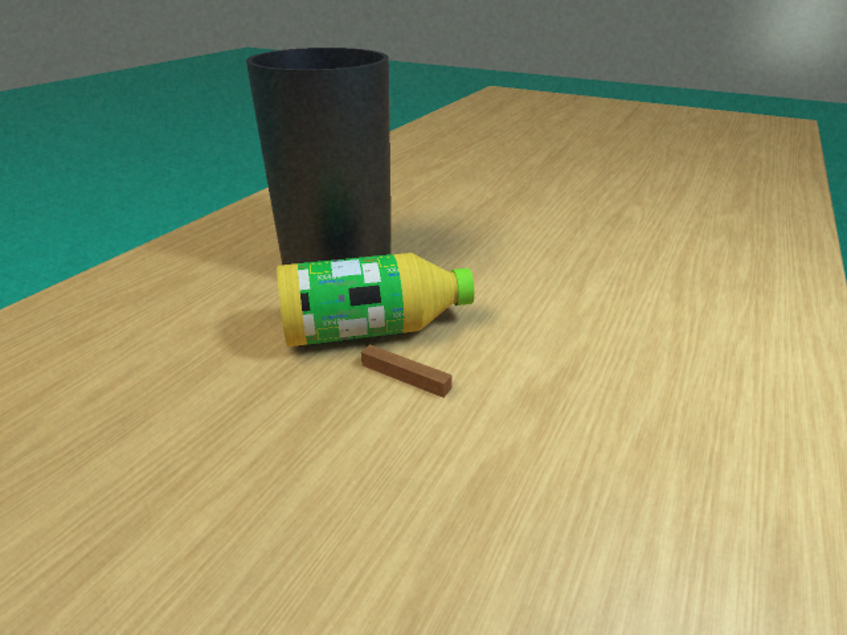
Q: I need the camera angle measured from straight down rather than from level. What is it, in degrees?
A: 57
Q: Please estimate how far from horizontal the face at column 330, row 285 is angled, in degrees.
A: 36
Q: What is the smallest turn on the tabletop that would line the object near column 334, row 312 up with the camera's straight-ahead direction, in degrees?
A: 78
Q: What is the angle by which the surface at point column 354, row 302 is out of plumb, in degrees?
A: 26
